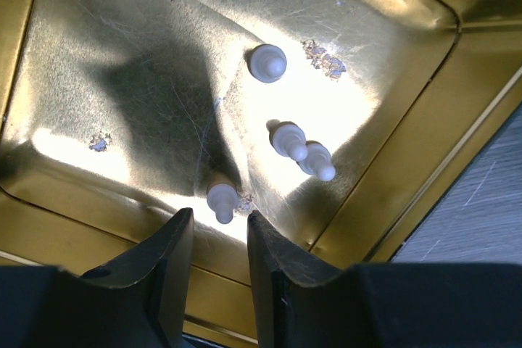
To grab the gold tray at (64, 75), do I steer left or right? Left.
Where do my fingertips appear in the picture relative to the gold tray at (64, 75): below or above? Below.
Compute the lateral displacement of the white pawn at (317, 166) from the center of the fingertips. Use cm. Right 4.5 cm.
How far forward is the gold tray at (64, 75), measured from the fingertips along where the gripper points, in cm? ~4.1 cm.
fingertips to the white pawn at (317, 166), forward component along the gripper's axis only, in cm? ~1.3 cm.
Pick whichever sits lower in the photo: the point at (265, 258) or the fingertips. The point at (265, 258).
